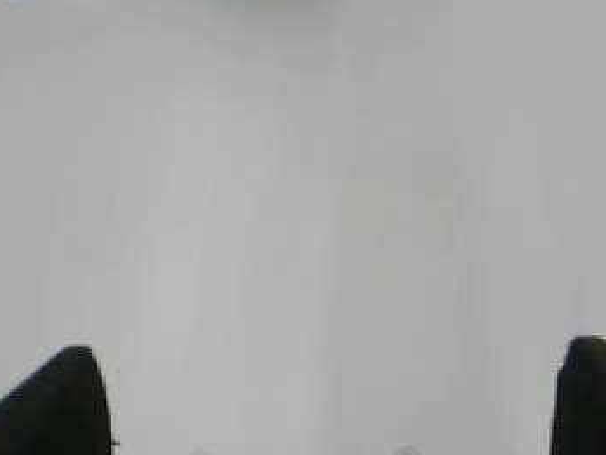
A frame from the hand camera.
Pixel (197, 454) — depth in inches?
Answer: 11.8 inches
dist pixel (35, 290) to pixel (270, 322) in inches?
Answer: 3.6 inches
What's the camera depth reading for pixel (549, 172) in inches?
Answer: 14.4 inches
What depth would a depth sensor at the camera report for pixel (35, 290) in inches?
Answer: 13.3 inches
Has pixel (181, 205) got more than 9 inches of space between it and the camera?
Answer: yes
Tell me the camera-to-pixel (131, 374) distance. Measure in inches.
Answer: 12.5 inches
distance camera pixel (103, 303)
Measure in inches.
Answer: 13.2 inches
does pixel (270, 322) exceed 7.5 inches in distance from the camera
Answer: yes
